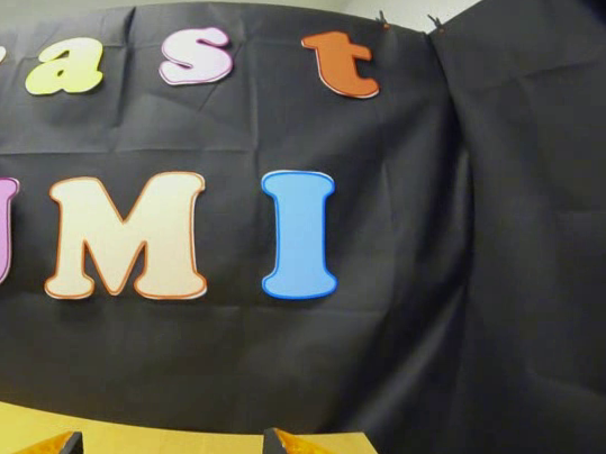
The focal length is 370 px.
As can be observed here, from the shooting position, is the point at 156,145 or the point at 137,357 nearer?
the point at 137,357

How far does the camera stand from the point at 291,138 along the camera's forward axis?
0.864 meters

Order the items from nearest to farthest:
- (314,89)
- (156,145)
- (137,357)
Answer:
(137,357) < (156,145) < (314,89)

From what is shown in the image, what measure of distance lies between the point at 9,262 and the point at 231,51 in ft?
2.855

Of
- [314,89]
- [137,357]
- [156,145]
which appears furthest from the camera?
[314,89]

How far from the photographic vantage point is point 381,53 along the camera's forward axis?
3.278 ft

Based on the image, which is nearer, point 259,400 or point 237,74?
point 259,400

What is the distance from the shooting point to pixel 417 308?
0.846m

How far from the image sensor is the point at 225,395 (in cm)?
72.0

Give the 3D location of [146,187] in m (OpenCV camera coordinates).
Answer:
(-0.344, -0.111, 0.756)

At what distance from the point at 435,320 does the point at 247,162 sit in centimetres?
64.2

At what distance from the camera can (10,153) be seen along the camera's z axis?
2.238 ft

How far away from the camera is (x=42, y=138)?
28.19 inches

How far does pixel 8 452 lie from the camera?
35.7 cm

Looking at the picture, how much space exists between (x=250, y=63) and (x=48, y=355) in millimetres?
1005

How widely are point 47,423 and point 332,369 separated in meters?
0.672

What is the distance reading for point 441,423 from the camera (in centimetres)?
83.4

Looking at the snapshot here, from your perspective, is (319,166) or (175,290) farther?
(319,166)

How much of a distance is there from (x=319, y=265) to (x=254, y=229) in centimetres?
17.2

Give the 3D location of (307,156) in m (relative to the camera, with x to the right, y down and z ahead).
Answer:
(0.019, -0.190, 0.860)

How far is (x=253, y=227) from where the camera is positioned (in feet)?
2.618

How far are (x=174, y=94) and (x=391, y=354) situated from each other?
0.907 metres

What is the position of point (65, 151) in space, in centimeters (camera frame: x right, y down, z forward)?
(-55.2, -23.9, 72.6)
